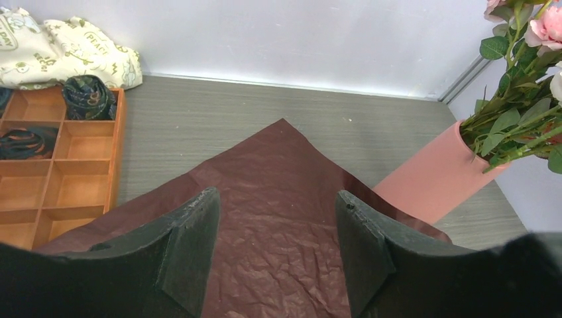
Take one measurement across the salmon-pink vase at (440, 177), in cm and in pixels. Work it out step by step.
Physical span ≈ 9.7 cm
Edges: (419, 150), (461, 202)
Span in the image = √((461 − 419)² + (202 − 150)²) = 67 px
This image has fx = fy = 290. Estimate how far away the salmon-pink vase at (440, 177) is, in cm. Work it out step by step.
Distance from the camera = focal length × physical span ÷ span in the image = 290 × 9.7 ÷ 67 = 42.0 cm
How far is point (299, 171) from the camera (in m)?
0.622
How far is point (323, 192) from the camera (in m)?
0.606
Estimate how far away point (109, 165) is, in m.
0.470
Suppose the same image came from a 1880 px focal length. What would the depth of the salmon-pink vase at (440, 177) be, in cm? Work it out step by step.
Distance from the camera = focal length × physical span ÷ span in the image = 1880 × 9.7 ÷ 67 = 272.2 cm
